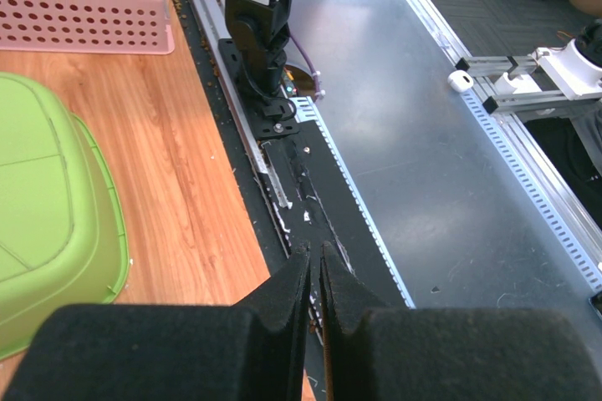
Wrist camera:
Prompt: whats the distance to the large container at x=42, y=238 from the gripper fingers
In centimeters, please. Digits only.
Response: 20.8

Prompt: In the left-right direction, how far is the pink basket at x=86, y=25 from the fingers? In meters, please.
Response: 0.275 to the left

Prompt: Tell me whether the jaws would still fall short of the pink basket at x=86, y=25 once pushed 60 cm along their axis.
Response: No

